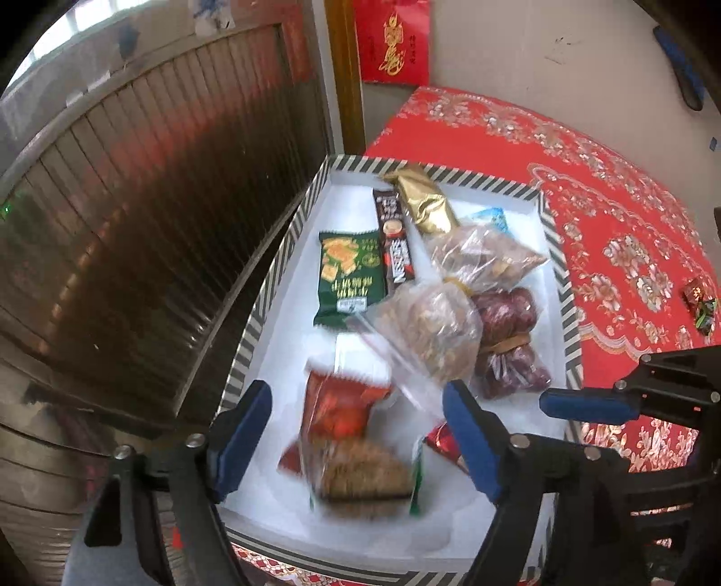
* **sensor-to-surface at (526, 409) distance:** 15.9 cm.
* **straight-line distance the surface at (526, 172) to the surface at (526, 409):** 30.7 cm.
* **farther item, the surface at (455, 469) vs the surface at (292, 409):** The surface at (292, 409).
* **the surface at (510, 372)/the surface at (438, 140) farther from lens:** The surface at (438, 140).
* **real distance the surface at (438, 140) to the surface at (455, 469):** 38.8 cm.
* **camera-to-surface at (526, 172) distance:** 28.8 cm.
